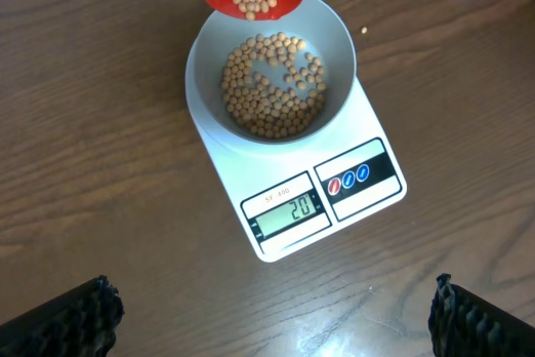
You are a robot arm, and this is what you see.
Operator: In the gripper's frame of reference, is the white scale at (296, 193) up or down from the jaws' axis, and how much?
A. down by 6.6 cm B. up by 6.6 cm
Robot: A. down by 6.6 cm
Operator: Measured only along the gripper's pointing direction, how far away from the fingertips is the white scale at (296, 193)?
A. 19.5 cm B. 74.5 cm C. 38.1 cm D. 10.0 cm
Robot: A. 19.5 cm
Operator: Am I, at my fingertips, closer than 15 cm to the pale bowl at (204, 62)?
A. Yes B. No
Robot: B. No
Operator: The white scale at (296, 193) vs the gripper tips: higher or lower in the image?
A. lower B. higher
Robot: B. higher
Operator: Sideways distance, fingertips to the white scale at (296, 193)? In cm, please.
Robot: Right by 1.7 cm
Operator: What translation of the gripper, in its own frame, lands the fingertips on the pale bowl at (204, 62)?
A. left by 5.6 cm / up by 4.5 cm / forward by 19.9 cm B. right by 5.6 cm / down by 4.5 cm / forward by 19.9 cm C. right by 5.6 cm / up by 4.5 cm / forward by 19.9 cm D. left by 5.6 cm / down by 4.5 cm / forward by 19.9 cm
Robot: A. left by 5.6 cm / up by 4.5 cm / forward by 19.9 cm
